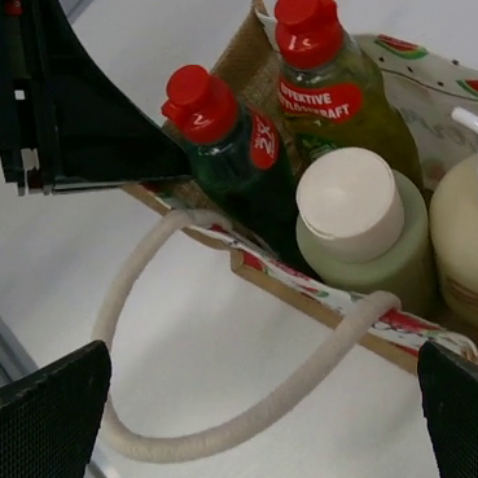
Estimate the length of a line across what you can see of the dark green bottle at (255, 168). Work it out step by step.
Real size ≈ 4.6 cm
Opposite edges: (205, 194), (285, 154)
Apparent size = √((285 − 205)² + (194 − 154)²) = 89 px
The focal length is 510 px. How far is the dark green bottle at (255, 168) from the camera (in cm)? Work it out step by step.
Distance = focal length × real size / apparent size = 510 × 4.6 / 89 = 26.4 cm
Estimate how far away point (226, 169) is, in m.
0.244
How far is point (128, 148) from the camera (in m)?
0.270
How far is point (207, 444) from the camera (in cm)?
20.6
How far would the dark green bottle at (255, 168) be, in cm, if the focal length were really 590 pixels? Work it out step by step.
Distance = focal length × real size / apparent size = 590 × 4.6 / 89 = 30.5 cm
